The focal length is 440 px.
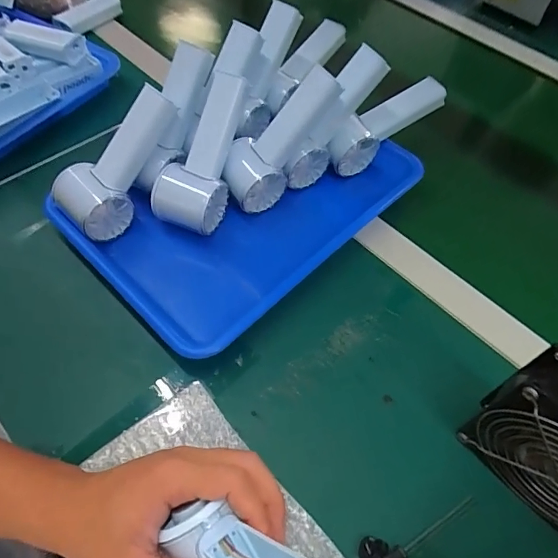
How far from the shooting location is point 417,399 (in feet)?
1.219

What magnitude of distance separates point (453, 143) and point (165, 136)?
2.847 feet

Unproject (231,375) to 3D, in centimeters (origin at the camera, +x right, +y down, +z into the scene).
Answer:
(-4.0, 8.1, 37.6)

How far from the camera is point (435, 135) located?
105.4 centimetres

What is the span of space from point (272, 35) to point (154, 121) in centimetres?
15.9

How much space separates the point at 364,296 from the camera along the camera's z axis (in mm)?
412

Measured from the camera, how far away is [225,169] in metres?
0.442

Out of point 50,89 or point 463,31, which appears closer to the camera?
point 50,89

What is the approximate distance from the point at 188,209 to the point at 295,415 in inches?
8.54

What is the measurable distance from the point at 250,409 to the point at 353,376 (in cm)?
9.2

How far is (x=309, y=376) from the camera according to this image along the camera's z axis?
377 millimetres

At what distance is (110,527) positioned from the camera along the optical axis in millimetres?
250

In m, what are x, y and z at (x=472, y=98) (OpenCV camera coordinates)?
(0.406, -0.378, 0.932)

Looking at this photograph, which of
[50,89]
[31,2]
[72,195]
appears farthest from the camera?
[31,2]

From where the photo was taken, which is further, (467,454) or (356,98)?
(356,98)

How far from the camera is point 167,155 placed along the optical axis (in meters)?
0.438

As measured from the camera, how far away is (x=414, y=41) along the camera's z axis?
80.2cm

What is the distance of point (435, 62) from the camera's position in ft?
2.788

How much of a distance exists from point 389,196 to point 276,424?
0.841ft

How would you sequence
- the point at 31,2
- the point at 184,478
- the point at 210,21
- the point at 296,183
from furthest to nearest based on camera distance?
the point at 210,21 > the point at 31,2 > the point at 296,183 > the point at 184,478

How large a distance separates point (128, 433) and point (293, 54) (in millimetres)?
462

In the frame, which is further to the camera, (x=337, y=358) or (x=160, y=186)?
(x=160, y=186)

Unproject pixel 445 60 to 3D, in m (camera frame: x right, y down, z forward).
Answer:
(0.317, -0.416, 0.847)
